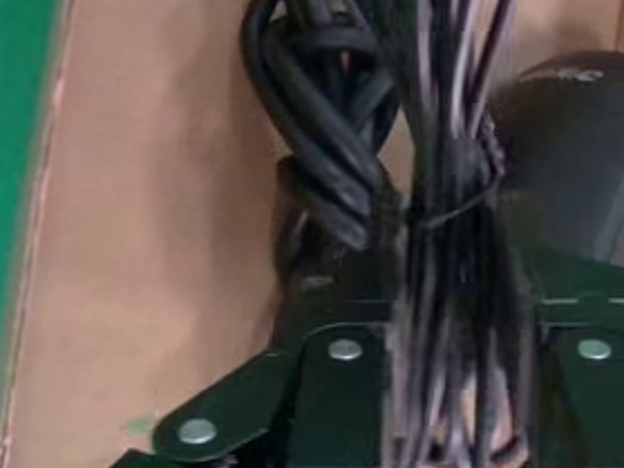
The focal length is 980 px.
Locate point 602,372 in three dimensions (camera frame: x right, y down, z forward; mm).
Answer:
(32, 15, 105)

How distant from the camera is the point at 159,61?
10.05 inches

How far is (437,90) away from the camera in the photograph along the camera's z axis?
0.464ft

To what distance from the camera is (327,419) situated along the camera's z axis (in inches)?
3.98

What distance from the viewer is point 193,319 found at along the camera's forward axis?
26.5 cm

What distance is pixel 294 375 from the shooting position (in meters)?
0.111

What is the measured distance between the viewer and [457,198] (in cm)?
14.5

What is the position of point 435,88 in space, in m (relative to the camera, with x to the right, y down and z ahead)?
(0.018, -0.021, 0.141)

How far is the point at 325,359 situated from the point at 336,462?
0.019m

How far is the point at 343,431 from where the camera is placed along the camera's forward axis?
99mm

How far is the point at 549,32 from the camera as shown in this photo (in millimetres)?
300

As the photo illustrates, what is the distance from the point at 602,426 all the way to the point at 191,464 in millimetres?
41

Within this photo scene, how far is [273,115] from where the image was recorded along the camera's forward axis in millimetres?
243

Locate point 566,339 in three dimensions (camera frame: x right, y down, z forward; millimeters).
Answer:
(30, 12, 111)
